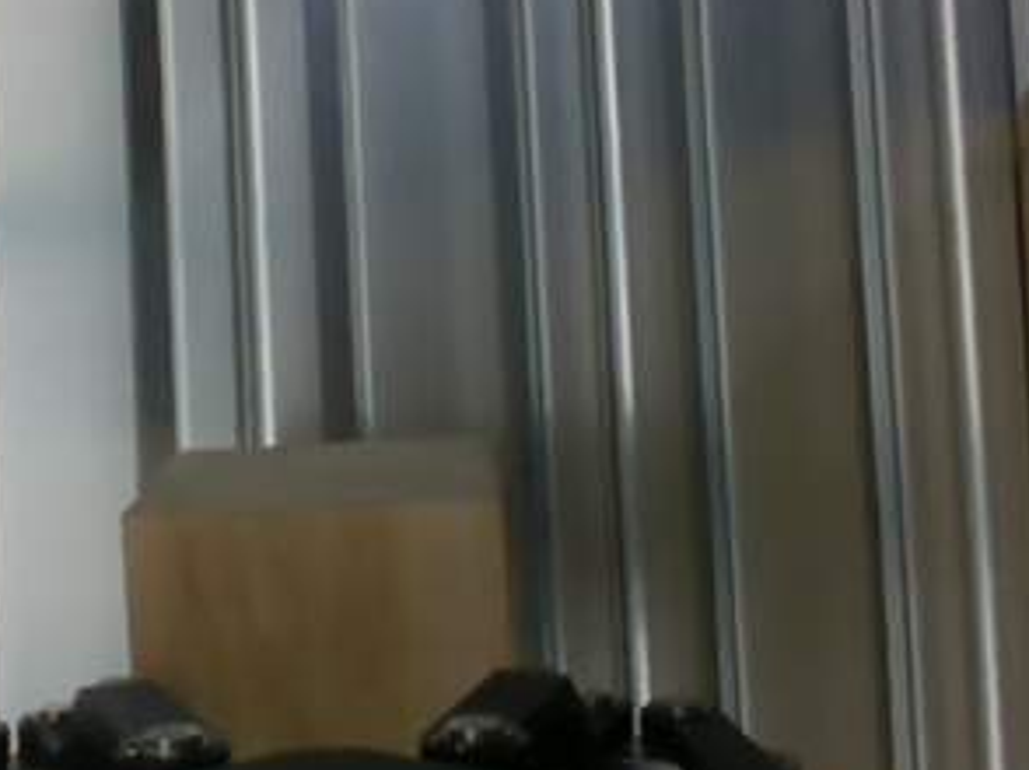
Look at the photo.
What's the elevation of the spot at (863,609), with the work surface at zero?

0 mm

